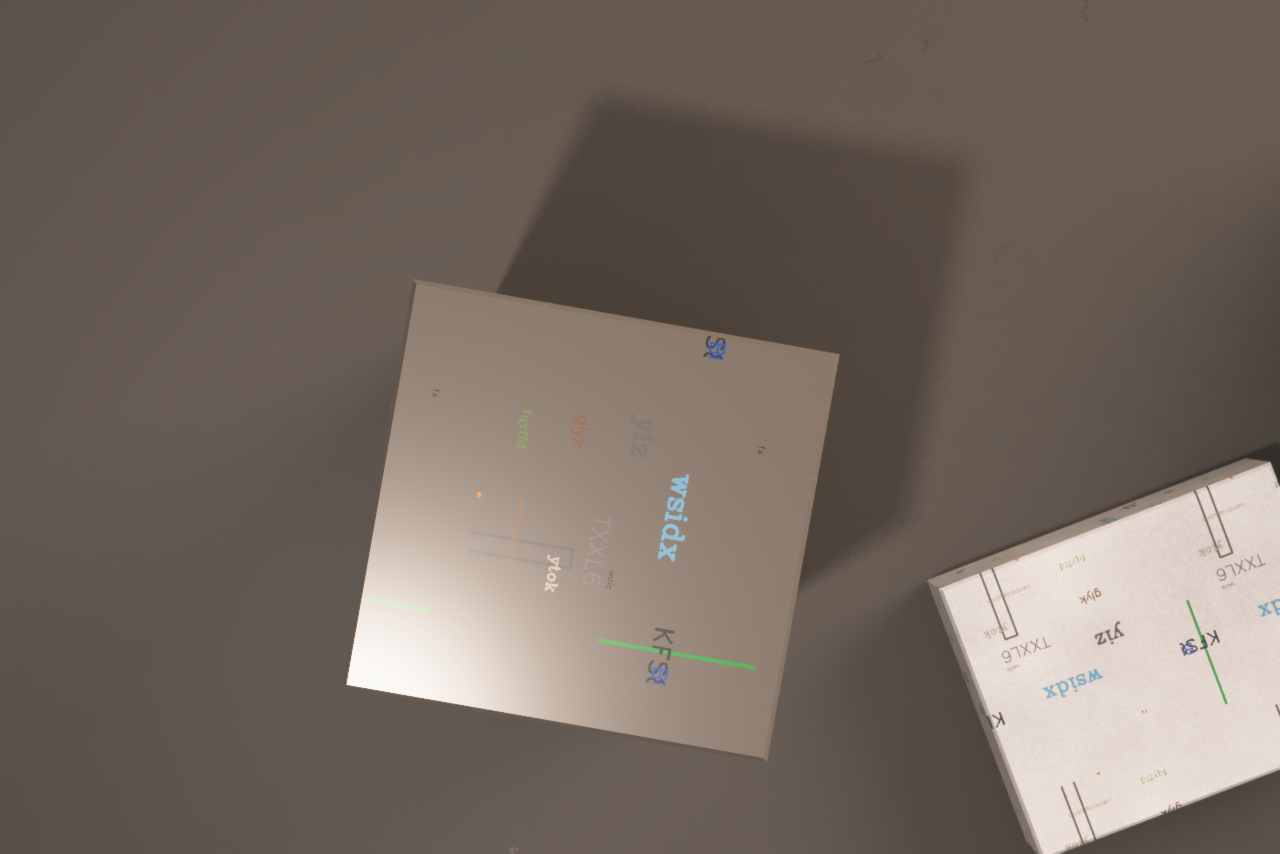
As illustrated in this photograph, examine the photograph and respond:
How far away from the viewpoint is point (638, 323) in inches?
17.04

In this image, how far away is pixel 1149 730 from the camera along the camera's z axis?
2.028 ft

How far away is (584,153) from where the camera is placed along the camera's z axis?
64.2 cm

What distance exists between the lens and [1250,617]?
618 millimetres

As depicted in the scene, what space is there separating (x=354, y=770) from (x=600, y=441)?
23.7 cm

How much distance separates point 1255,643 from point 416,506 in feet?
0.864

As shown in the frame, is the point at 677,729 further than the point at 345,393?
No

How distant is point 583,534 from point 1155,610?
228 mm

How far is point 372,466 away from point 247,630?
0.051 m

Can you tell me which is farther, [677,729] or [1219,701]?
[1219,701]

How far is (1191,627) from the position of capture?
618 mm

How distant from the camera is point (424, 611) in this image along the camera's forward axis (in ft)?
1.423

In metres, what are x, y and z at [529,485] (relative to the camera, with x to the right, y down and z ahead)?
(-0.019, 0.010, 0.433)

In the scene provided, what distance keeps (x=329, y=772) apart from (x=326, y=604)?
4.2cm

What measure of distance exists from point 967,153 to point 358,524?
17.7 centimetres

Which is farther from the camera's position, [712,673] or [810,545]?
[810,545]

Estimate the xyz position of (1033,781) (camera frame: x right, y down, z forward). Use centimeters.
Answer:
(9.4, 8.5, 61.8)

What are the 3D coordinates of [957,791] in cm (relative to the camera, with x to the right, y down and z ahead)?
(7.9, 9.1, 64.6)

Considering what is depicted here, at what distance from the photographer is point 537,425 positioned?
433mm

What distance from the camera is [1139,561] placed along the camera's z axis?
61.7 cm

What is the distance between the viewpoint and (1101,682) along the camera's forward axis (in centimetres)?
61.8
